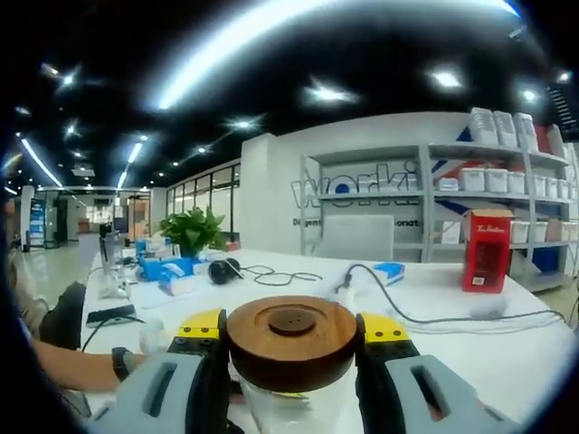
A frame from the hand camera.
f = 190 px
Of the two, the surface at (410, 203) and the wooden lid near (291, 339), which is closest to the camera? the wooden lid near (291, 339)
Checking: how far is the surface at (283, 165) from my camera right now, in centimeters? 331.9 centimeters
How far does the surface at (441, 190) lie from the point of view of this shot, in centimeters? 152.4 centimeters
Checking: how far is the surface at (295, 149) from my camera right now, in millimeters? 3196 millimeters
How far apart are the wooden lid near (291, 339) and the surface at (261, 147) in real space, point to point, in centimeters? 360.5 centimeters
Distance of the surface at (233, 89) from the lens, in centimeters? 201.4 centimeters
